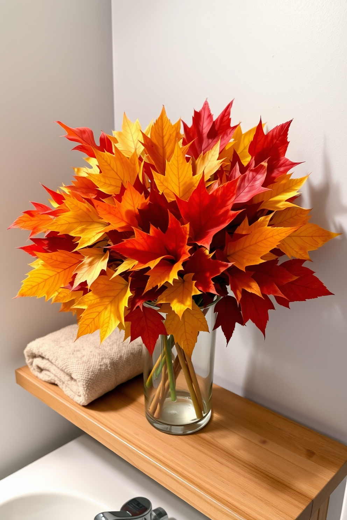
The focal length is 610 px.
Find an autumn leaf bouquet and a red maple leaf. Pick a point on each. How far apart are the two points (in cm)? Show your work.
Autumn leaf bouquet: pixel (176, 242), depth ~ 78.2 cm
Red maple leaf: pixel (156, 244), depth ~ 78.2 cm
Gap across the image ~ 2.5 cm
Depth gap = 78.2 - 78.2 = 0.0 cm
Distance = sqrt(gap across the image**2 + depth gap**2) = sqrt(2.5**2 + 0.0**2) = 2.5 cm
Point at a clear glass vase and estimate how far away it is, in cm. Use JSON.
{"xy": [180, 382], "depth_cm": 94.9}
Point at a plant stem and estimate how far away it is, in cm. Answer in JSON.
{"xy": [189, 382], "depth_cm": 93.2}
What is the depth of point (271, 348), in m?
1.03
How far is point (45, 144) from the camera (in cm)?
113.2
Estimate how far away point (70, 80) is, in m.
1.15
